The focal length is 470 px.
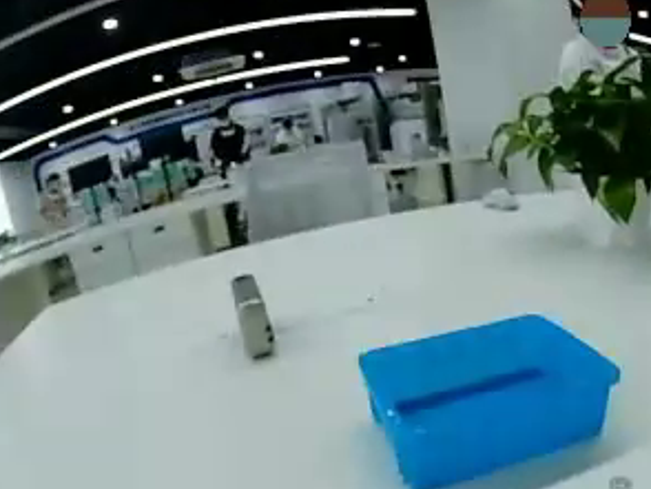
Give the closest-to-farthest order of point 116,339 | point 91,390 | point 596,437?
point 596,437 → point 91,390 → point 116,339

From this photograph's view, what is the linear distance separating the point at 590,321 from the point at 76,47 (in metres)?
4.342

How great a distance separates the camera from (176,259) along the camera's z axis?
251.8 cm

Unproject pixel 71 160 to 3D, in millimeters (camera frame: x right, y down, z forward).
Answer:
(-2822, -1095, 4713)

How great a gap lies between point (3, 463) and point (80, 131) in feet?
17.182

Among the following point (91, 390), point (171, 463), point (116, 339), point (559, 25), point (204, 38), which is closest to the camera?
point (171, 463)

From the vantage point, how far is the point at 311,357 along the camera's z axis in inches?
19.18

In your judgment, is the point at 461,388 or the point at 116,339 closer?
the point at 461,388

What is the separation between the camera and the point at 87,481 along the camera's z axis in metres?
0.335

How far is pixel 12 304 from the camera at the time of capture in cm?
266.2

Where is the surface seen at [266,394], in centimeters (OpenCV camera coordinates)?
(-5.7, 14.2, 42.7)

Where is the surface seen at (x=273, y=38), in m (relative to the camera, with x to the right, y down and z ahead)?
(-0.535, -2.182, 4.549)

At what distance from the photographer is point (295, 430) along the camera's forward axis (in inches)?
14.29

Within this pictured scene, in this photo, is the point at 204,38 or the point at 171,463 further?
the point at 204,38

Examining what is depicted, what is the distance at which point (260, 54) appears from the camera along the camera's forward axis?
15.257 feet

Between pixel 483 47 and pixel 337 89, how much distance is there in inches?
83.73

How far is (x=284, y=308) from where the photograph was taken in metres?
0.647

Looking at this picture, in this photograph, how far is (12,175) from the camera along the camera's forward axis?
4.786m

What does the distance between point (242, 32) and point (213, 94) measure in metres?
0.747

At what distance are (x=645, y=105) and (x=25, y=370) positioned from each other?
104.9 centimetres

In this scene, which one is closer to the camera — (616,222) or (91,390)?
(91,390)

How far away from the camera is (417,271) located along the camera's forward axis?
69.6 centimetres

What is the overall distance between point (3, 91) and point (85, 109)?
1.234 metres
